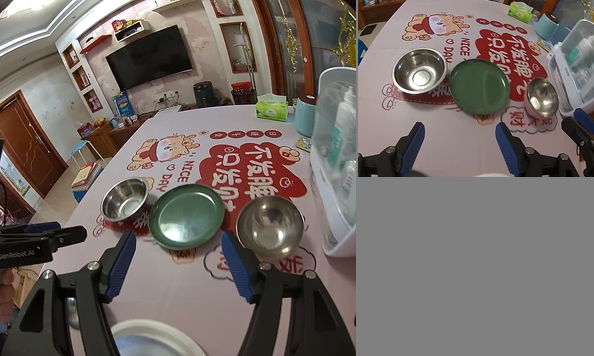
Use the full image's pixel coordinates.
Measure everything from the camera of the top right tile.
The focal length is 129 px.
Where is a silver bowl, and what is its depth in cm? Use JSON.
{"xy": [420, 74], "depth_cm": 37.7}
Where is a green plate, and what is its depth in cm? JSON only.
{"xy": [479, 89], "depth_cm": 36.4}
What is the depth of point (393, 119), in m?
0.309
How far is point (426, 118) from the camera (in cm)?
32.0
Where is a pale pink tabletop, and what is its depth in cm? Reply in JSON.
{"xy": [376, 117], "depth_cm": 30.5}
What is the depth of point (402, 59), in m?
0.344
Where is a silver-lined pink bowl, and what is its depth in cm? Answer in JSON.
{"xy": [541, 99], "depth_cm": 32.9}
